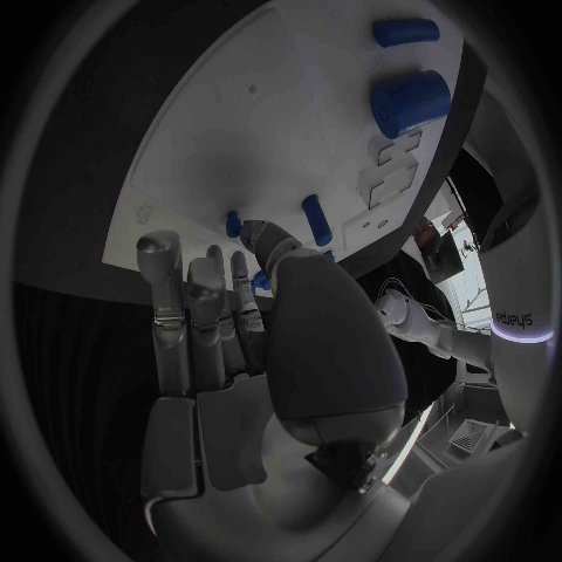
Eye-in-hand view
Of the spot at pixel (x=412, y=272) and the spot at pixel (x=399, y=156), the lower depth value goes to the spot at pixel (x=399, y=156).
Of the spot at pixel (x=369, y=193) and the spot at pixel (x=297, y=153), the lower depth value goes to the spot at pixel (x=297, y=153).
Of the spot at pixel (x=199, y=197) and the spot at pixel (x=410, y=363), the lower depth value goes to the spot at pixel (x=199, y=197).
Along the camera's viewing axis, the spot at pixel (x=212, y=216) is 11.6 centimeters out.
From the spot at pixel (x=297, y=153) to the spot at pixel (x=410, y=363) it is 156.6 centimeters.
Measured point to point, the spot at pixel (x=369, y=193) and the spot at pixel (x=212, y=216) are 15.8 centimeters apart.
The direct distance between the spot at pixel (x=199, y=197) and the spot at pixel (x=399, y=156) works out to 18.6 centimeters.
